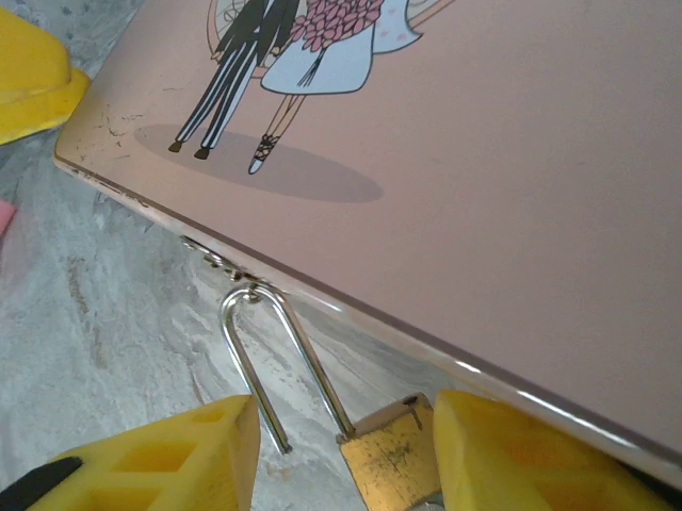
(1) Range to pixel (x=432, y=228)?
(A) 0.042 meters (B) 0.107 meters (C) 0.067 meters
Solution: C
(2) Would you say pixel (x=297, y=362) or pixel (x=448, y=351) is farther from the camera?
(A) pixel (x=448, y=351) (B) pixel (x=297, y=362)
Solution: B
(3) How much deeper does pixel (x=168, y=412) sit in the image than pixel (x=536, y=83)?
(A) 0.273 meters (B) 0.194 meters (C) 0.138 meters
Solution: C
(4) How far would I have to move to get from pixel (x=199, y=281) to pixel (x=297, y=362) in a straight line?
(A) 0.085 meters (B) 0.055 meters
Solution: A
